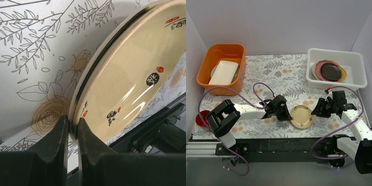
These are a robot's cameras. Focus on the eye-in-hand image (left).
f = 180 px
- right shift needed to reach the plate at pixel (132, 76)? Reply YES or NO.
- YES.
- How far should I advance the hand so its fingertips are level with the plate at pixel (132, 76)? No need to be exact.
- About 6 cm along the axis.
